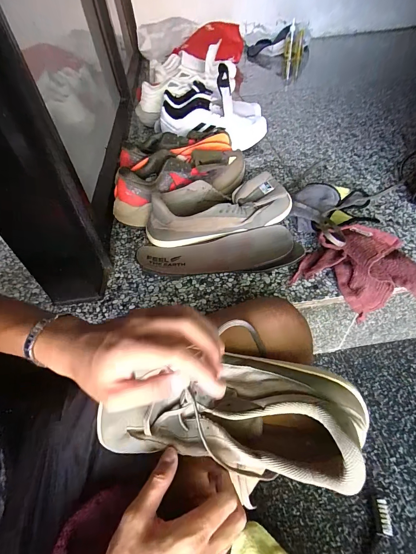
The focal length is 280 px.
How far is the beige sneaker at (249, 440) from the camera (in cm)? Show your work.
Opposite edges: (97, 410), (362, 449)
True span across the view ≈ 28.1 cm
Apparent span = sqrt((362 - 97)^2 + (449 - 410)^2) = 268 px
Depth = focal length * true span / apparent span = 280 * 28.1 / 268 = 29.4 cm
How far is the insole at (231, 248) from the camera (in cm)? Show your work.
Opposite edges: (141, 268), (300, 244)
True span across the view ≈ 28.9 cm
Apparent span = sqrt((300 - 141)^2 + (268 - 244)^2) = 161 px
Depth = focal length * true span / apparent span = 280 * 28.9 / 161 = 50.3 cm
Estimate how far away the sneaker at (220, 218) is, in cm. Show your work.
Opposite edges: (145, 226), (291, 196)
True span across the view ≈ 28.4 cm
Apparent span = sqrt((291 - 145)^2 + (226 - 196)^2) = 149 px
Depth = focal length * true span / apparent span = 280 * 28.4 / 149 = 53.4 cm
